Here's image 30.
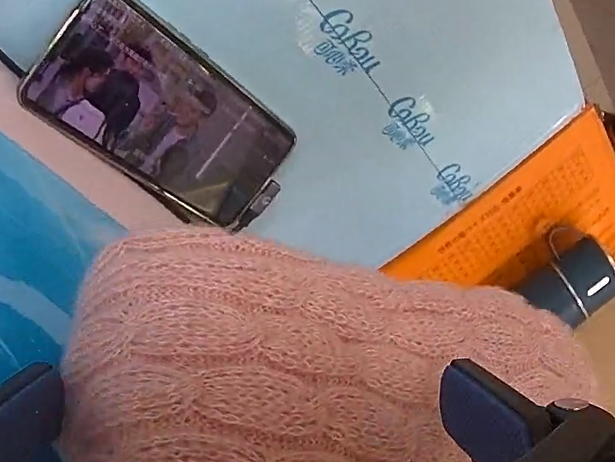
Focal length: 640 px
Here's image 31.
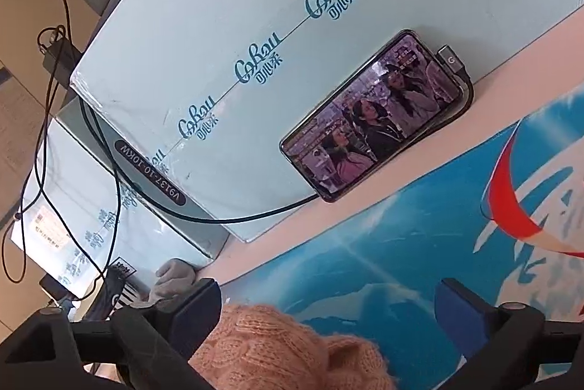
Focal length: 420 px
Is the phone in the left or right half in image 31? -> right
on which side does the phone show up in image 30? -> left
